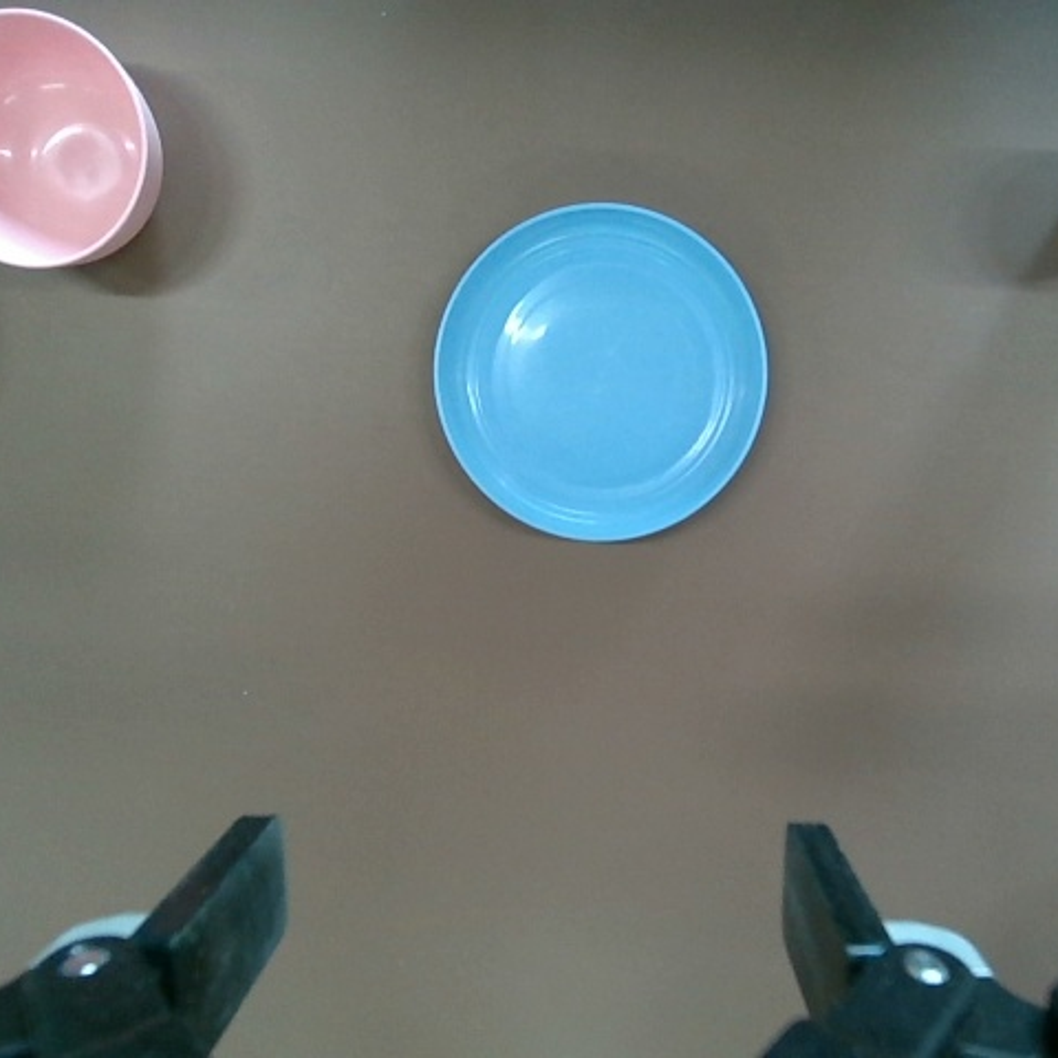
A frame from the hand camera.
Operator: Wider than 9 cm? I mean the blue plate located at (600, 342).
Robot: Yes.
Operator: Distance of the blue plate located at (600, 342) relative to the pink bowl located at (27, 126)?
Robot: 36.6 cm.
